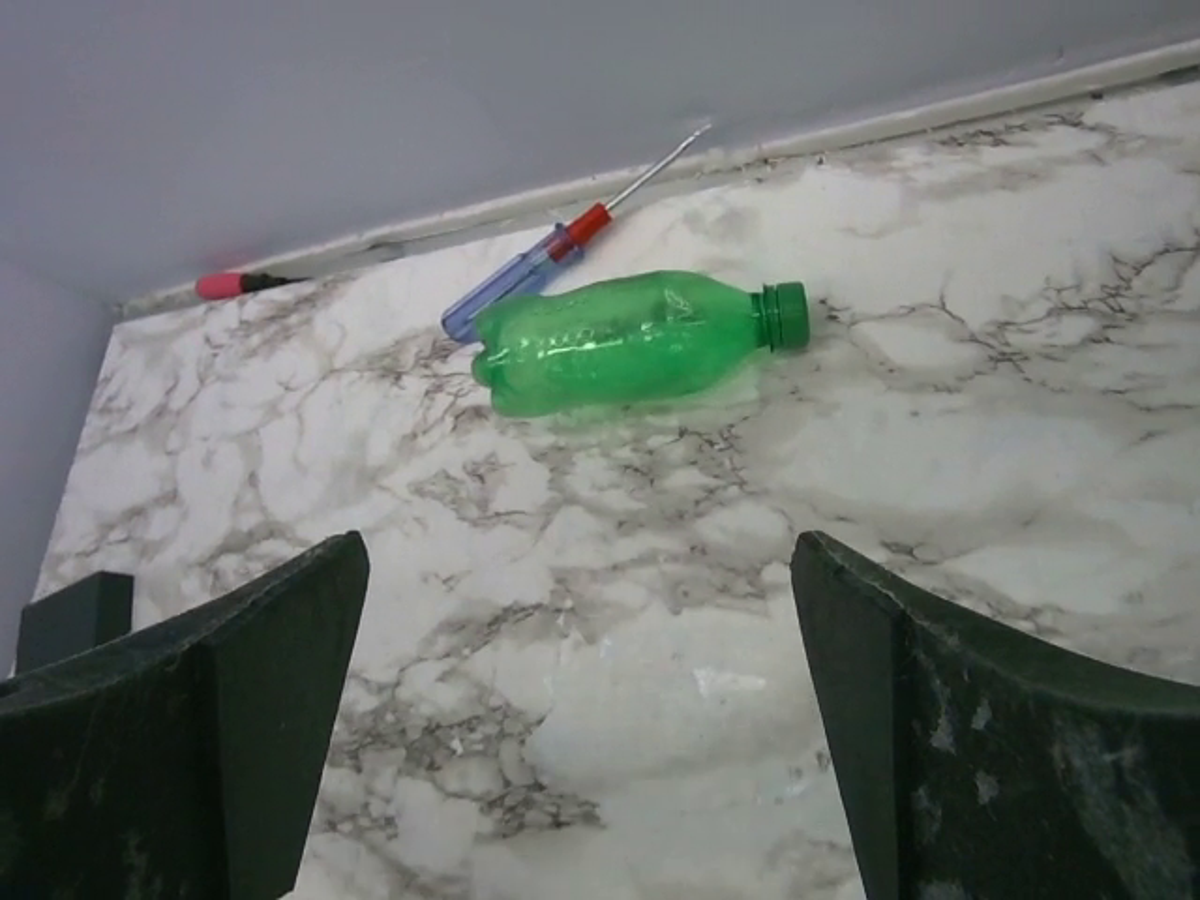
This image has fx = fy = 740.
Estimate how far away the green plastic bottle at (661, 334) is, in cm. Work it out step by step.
Physical size ~ 16.2 cm
Endpoints: (474, 366), (806, 310)
Size in pixels = sqrt((806 - 474)**2 + (366 - 310)**2) = 337 px
Depth = focal length * physical size / size in pixels = 740 * 16.2 / 337 = 35.6 cm
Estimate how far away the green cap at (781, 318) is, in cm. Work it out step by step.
Physical size ~ 2.9 cm
Endpoints: (778, 284), (785, 347)
Size in pixels = sqrt((785 - 778)**2 + (347 - 284)**2) = 63 px
Depth = focal length * physical size / size in pixels = 740 * 2.9 / 63 = 34.1 cm
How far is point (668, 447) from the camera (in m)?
0.37
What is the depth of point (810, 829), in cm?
29.2
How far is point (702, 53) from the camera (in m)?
0.36
